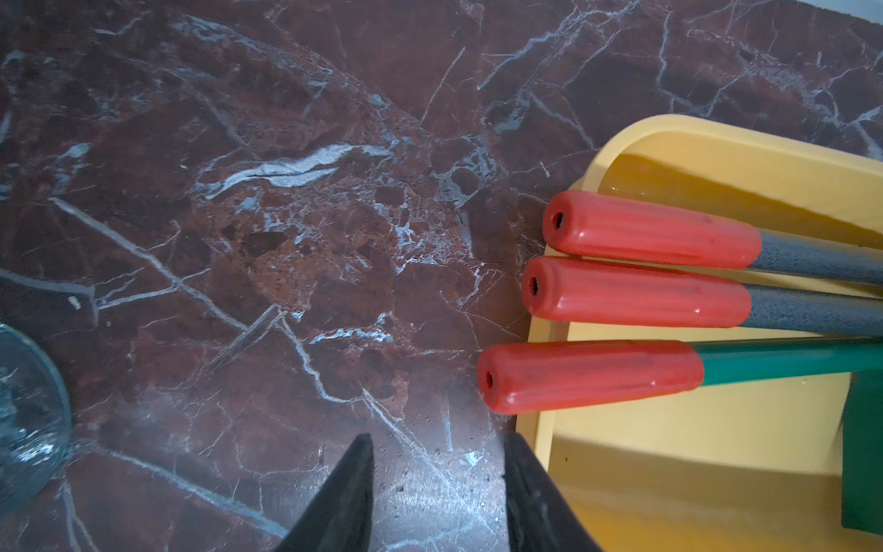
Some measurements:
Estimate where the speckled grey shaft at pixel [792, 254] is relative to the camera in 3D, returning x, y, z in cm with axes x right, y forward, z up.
(18.8, 16.4, 1.0)

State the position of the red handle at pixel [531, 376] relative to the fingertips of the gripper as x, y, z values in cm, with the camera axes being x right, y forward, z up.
(3.5, 2.2, 1.5)

